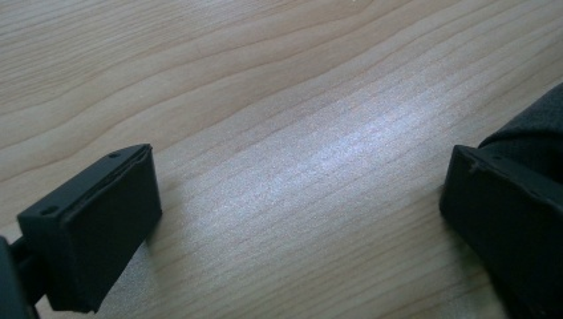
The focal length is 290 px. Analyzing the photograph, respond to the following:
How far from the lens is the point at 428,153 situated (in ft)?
0.35

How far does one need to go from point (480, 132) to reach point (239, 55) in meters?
0.10

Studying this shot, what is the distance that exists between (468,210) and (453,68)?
0.07 metres

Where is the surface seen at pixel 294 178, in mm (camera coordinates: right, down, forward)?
(4, 7, 101)

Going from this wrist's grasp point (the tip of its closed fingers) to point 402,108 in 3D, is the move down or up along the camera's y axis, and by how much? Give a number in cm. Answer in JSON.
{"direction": "up", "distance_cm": 2.2}

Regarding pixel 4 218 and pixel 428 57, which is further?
pixel 428 57

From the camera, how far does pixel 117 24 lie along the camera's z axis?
12.8cm

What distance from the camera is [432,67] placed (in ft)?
0.40

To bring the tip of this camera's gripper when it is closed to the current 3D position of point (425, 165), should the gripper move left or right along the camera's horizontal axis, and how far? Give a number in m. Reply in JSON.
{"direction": "right", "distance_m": 0.042}

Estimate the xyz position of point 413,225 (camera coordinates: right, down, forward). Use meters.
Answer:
(0.044, 0.022, 0.095)

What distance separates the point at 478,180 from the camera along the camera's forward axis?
7.2 cm

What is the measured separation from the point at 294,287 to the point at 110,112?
0.305 feet

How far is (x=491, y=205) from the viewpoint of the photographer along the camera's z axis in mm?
68

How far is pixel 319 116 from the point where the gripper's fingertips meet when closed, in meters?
0.02

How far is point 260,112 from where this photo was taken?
11.1 centimetres

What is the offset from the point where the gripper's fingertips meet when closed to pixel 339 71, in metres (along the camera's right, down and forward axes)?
(0.014, -0.039, 0.008)

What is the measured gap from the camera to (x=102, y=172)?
68mm

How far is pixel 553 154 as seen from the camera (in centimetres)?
7.5

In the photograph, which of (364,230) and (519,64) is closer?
(364,230)

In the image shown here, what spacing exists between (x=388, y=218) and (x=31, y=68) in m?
0.15

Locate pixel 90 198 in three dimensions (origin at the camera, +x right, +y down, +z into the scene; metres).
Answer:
(-0.040, 0.008, 0.060)

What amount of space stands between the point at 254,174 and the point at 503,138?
3.04 inches

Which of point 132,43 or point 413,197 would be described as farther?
point 132,43

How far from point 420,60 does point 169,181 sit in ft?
0.37

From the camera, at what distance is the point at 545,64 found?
122 mm
